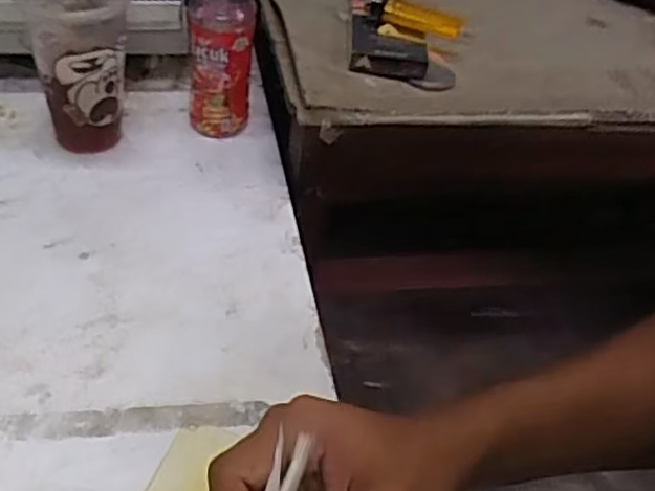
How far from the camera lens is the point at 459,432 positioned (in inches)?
13.05

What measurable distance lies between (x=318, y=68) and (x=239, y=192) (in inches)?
4.71

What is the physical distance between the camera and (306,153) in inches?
23.79

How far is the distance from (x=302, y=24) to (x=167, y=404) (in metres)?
0.36

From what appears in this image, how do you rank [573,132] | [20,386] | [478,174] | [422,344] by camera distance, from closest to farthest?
1. [20,386]
2. [573,132]
3. [478,174]
4. [422,344]

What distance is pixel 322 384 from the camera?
46.8 cm

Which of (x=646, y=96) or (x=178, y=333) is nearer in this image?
(x=178, y=333)

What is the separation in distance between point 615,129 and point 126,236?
39.9cm

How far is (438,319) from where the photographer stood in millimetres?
1479

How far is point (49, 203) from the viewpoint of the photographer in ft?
1.85

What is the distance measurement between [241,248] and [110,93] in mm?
179

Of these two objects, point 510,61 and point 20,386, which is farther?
point 510,61

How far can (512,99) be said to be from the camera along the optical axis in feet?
1.92

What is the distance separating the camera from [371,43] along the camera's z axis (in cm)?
58.4

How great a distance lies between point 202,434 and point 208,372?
46 millimetres

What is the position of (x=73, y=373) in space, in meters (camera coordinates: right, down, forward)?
(-0.164, 0.083, 0.445)

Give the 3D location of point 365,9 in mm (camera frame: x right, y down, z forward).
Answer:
(31, -204, 629)

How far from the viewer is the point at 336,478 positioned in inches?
11.43

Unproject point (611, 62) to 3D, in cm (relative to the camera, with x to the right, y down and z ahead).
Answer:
(24.8, -16.2, 66.8)

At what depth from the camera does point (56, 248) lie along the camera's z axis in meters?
0.52

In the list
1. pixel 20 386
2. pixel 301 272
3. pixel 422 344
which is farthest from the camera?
pixel 422 344

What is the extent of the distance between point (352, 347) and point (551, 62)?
851 millimetres

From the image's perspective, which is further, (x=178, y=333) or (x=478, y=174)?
(x=478, y=174)
